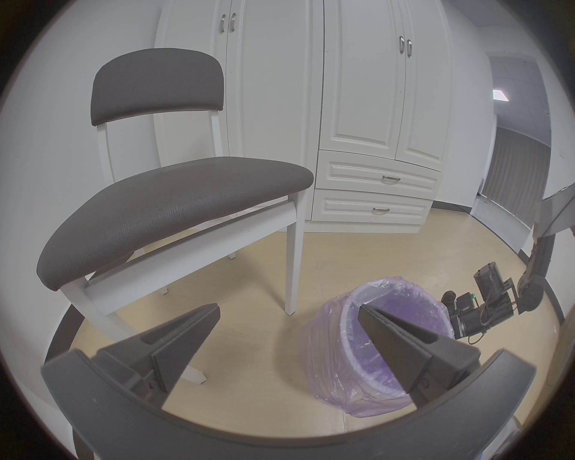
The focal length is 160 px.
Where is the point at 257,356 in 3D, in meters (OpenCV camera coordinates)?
(-0.082, 0.348, 0.352)

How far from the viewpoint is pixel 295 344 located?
1.271 feet

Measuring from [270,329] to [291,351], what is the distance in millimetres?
92

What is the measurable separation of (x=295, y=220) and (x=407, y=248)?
33.84 inches

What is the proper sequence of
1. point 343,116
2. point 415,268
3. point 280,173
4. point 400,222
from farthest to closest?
point 400,222 > point 415,268 > point 343,116 > point 280,173

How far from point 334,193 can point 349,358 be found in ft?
2.282

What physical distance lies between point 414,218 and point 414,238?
138mm

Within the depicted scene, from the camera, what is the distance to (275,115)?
0.553 meters

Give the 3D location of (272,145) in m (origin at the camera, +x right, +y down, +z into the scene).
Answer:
(-0.064, -0.371, 0.623)

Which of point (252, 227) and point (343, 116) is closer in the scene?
point (252, 227)

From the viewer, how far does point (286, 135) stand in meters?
0.599

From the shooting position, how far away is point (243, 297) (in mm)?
519

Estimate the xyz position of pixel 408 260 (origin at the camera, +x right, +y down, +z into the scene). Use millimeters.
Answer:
(638, 156, 680)

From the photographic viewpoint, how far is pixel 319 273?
62.7 cm

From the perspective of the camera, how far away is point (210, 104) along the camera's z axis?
13.99 inches

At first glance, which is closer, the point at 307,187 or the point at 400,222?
the point at 307,187

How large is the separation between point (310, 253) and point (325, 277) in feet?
0.518

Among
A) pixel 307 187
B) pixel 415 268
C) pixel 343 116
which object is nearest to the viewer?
pixel 307 187

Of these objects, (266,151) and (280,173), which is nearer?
(280,173)

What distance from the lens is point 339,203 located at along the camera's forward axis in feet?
2.557

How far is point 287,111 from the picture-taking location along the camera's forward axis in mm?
545

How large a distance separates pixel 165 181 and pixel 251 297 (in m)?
0.457

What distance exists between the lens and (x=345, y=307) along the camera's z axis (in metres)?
0.248
